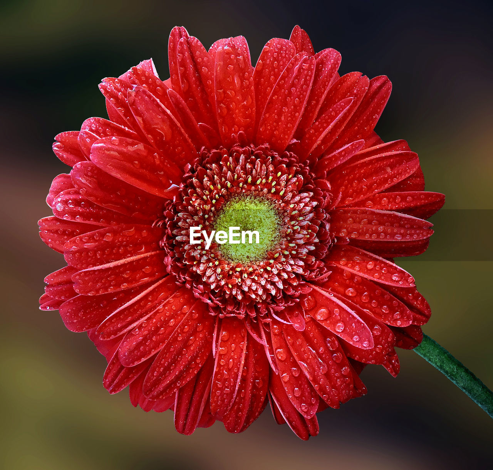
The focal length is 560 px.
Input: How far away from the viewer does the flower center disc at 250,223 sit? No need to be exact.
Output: approximately 15cm
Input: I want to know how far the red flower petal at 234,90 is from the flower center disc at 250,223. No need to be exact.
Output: approximately 4cm
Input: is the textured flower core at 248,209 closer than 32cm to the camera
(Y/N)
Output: Y
